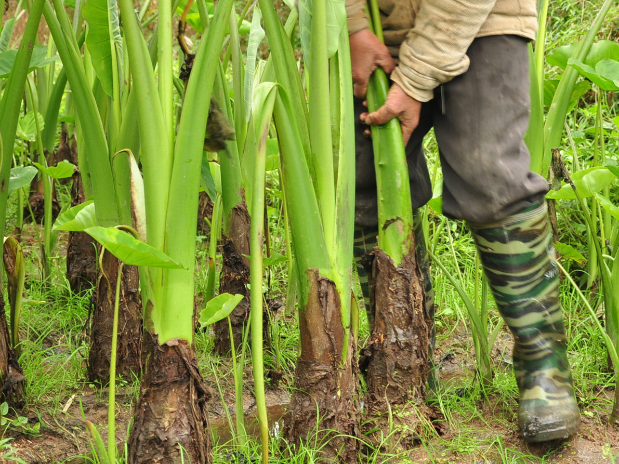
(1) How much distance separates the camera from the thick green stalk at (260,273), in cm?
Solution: 168.5 centimetres.
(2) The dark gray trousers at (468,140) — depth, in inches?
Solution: 77.6 inches.
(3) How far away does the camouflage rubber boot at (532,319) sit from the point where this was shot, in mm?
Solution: 2007 millimetres.
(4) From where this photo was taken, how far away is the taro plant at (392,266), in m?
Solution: 1.970 metres.
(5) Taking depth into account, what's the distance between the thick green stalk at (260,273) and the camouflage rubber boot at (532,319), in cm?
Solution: 55.3 centimetres.
